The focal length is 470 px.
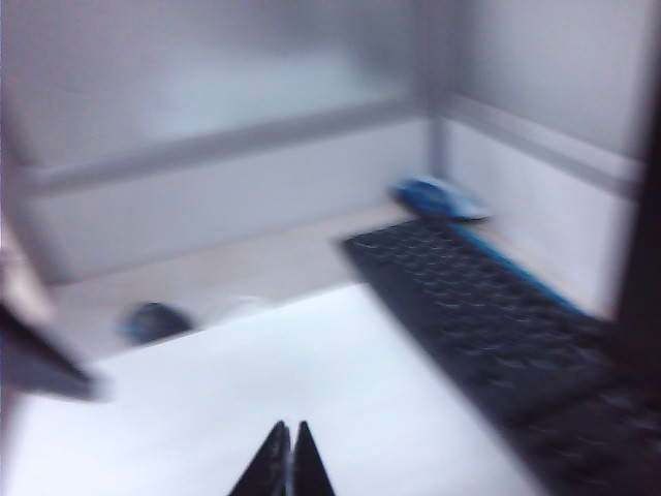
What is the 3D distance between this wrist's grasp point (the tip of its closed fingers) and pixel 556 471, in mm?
249

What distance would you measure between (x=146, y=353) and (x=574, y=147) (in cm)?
47.6

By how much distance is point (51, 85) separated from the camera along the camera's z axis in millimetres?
539

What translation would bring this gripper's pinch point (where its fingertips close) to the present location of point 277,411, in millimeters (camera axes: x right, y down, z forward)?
(-37, 92, 273)

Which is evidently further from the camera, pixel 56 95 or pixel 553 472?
pixel 56 95

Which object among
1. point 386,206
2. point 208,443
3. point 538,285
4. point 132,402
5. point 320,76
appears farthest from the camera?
point 386,206

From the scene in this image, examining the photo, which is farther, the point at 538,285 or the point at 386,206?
the point at 386,206

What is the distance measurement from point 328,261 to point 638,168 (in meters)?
0.451

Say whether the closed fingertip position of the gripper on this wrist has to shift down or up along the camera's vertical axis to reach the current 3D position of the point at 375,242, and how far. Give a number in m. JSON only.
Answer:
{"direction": "up", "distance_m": 0.042}

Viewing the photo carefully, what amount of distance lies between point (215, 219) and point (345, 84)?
26.5 centimetres

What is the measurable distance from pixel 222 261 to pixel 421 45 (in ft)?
1.360

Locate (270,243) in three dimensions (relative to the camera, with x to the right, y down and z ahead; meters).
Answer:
(-0.097, -0.005, 0.689)

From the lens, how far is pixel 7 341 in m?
0.176

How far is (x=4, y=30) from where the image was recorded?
50.0 centimetres

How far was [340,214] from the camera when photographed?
2.440 ft

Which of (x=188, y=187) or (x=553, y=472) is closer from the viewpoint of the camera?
(x=553, y=472)

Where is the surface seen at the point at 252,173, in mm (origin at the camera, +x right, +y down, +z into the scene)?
(-118, -103, 662)

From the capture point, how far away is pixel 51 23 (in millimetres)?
511

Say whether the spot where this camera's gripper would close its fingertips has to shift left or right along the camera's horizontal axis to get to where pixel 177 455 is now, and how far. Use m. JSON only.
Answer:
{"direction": "left", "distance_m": 0.107}

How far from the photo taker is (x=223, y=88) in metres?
0.604

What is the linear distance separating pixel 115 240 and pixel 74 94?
0.189 metres

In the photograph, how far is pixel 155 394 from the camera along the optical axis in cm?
39.7

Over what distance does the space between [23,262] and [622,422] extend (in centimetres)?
66.0

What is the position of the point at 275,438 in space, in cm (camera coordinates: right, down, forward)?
(-1.2, 3.6, 8.9)

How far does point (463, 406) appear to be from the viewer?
0.355 m

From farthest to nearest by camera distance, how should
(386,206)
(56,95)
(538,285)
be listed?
(386,206) > (56,95) > (538,285)

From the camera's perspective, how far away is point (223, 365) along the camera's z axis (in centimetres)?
41.7
